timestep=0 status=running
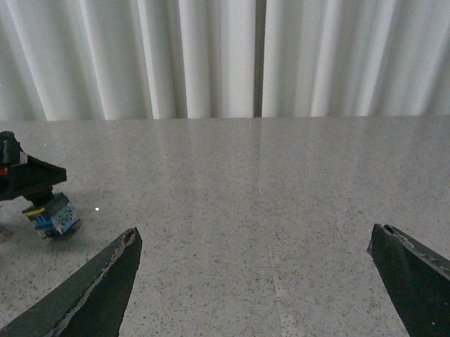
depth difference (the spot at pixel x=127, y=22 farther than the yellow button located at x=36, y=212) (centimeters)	32.4
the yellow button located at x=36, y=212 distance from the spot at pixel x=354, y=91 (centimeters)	67.7
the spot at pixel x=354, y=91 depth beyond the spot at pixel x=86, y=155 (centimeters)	17.0
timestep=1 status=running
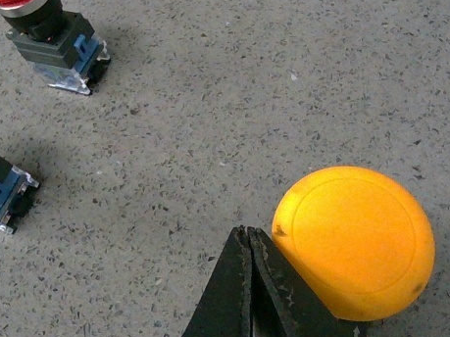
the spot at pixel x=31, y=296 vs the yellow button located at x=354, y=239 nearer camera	yellow button located at x=354, y=239
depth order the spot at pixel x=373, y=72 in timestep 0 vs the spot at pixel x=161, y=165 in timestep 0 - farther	spot at pixel x=373, y=72 in timestep 0
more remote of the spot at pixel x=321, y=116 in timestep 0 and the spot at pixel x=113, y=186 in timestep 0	spot at pixel x=321, y=116 in timestep 0
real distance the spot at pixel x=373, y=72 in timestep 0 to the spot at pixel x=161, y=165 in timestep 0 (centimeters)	51.6
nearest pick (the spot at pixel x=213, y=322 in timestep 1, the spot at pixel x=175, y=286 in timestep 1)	spot at pixel x=213, y=322 in timestep 1
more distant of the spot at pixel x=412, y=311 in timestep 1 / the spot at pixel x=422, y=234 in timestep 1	spot at pixel x=412, y=311 in timestep 1
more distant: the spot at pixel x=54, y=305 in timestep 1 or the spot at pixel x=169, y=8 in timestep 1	spot at pixel x=169, y=8 in timestep 1
